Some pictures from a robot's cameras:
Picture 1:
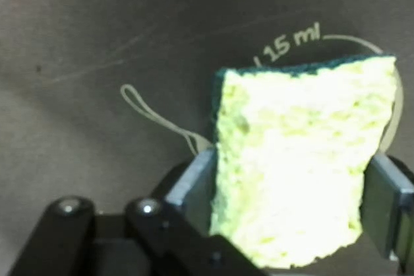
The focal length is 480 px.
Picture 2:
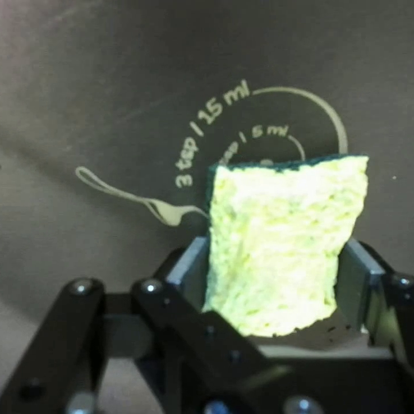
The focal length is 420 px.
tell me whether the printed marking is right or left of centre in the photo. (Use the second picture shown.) Right.
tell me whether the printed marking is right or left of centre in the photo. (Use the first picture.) Right.
